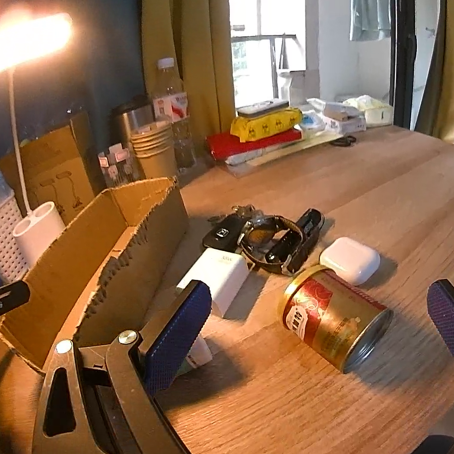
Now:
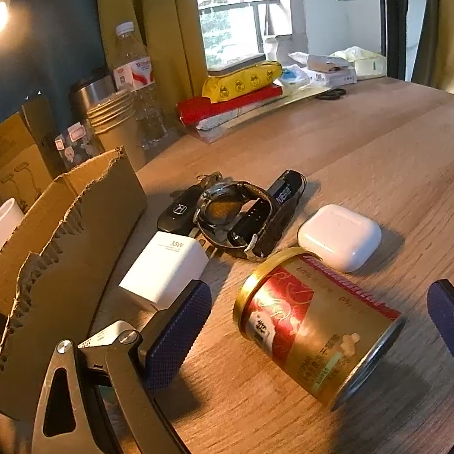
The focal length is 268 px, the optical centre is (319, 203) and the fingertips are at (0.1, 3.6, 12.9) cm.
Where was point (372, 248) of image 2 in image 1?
[373, 269]
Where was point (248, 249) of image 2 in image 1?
[284, 265]
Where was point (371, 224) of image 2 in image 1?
[373, 252]
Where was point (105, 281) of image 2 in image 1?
[156, 286]
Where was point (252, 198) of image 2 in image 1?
[284, 228]
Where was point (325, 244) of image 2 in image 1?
[339, 265]
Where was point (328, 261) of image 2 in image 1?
[342, 276]
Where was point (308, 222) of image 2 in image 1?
[327, 249]
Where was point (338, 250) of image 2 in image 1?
[349, 269]
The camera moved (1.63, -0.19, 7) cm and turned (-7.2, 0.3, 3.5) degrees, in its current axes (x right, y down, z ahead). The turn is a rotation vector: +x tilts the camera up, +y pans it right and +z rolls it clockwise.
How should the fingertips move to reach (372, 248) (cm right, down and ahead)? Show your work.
Match in image 1: (373, 269)
Lens distortion: too large to triangulate
Estimated depth ~ 16.9 cm
Right of the camera = (x - centre x) * depth / focal length = (372 - 319) * 16.9 / 268 = 3.3 cm
Down from the camera = (y - centre y) * depth / focal length = (248 - 203) * 16.9 / 268 = 2.8 cm
From the fingertips = (right, down, depth) - fingertips = (3.3, 2.8, 16.9) - (0.1, 3.6, 12.9) = (3.2, -0.8, 4.0) cm
Between the fingers? no
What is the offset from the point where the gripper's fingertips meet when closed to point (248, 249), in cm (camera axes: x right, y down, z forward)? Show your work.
Match in image 1: (284, 265)
Lens distortion: small
Corrected for the turn = (284, 265) rotated by (7.2, -0.3, -3.5) degrees = (286, 232)
Disparity in x = 286 - 248 = 38 px
Pixels from centre = 286 - 319 = -33 px
Depth = (focal length * move right - pixels from centre * move ahead) / disparity = (268 * 1.63 - (-33) * 7) / 38 = (436.84 - (-231)) / 38 = 667.84 / 38 = 17.6 cm
Right of the camera ~ -4.8 cm
Down from the camera ~ 3.1 cm
From the fingertips = (right, down, depth) - fingertips = (-4.8, 3.1, 17.6) - (0.1, 3.6, 12.9) = (-4.9, -0.5, 4.7) cm
Between the fingers? no
